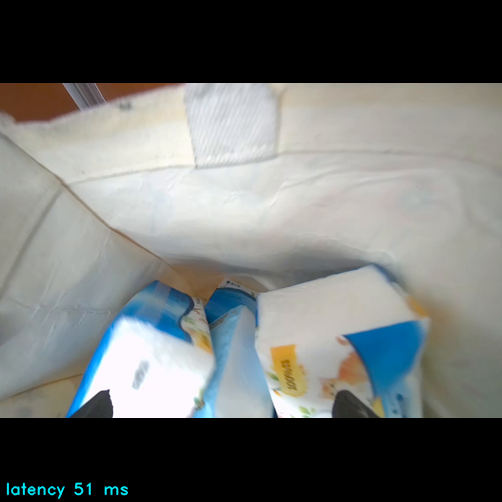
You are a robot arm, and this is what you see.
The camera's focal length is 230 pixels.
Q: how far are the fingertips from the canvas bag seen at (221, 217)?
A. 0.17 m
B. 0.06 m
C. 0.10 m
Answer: C. 0.10 m
